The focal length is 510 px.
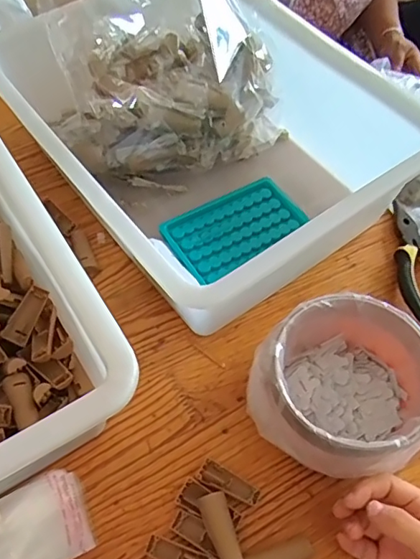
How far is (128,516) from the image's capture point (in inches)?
14.73

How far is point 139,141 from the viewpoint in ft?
1.539

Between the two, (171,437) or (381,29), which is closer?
(171,437)

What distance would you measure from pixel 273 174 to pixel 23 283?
29.2cm

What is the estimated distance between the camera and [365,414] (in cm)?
39.8

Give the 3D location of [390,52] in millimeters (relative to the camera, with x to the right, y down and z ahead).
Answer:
(369, -462, 1089)

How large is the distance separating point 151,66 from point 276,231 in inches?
7.80

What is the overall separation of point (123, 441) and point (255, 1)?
0.440 m

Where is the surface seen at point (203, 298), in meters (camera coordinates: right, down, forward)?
(-0.005, 0.014, 0.363)

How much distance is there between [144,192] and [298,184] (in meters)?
0.163

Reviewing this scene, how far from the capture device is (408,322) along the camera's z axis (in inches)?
14.80

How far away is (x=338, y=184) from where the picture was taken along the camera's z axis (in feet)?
1.793

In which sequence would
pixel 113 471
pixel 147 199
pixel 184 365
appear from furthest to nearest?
pixel 147 199 > pixel 184 365 > pixel 113 471

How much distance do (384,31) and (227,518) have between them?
1104mm

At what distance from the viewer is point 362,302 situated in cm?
38.7

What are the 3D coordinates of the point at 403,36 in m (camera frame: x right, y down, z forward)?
(0.399, -0.500, 1.105)

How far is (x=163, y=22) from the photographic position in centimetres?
60.2

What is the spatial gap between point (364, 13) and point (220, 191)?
0.859 meters

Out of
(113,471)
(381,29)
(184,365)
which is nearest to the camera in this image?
(113,471)

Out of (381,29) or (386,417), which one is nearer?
(386,417)

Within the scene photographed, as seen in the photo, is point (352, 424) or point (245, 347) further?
point (245, 347)

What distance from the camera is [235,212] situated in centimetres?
50.9

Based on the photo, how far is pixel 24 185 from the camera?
1.277 ft
